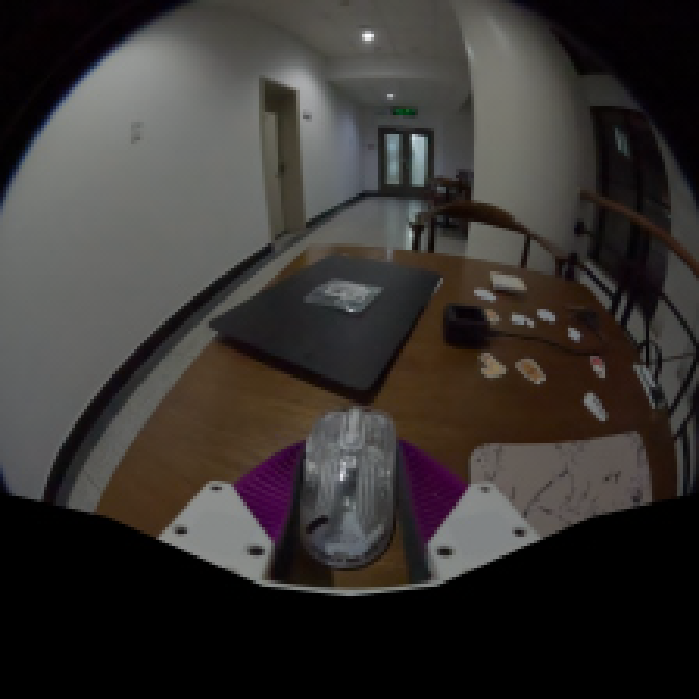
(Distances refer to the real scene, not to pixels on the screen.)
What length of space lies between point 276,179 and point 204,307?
195.8 centimetres

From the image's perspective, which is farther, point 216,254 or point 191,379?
point 216,254

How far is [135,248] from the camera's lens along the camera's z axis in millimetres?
1211

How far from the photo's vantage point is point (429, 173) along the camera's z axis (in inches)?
212.07

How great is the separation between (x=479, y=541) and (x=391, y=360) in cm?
23.3

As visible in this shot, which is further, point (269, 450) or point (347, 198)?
point (347, 198)

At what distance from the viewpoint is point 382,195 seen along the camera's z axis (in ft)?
19.998

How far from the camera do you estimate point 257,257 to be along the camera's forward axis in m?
2.654

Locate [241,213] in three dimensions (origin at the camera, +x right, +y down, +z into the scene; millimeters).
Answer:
(-1021, -1272, 2209)

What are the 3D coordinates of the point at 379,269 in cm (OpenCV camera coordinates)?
(5.1, -13.9, 46.7)

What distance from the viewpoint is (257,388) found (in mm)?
261

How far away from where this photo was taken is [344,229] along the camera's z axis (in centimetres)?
373.6

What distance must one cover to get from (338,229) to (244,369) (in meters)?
3.887

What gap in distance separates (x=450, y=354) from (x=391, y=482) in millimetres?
210

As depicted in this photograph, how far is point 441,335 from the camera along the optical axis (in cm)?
32.4

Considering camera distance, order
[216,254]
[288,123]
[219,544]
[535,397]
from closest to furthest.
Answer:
1. [219,544]
2. [535,397]
3. [216,254]
4. [288,123]

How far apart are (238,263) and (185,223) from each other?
2.676 ft

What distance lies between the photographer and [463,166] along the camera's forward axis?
499.8 centimetres

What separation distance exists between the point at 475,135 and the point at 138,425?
2.578 meters

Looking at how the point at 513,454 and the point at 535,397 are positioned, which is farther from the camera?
the point at 535,397

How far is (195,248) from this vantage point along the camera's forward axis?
177.2cm

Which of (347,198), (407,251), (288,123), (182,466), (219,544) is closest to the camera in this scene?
(219,544)

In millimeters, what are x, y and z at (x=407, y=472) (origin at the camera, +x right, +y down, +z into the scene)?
(26, 58, 116)
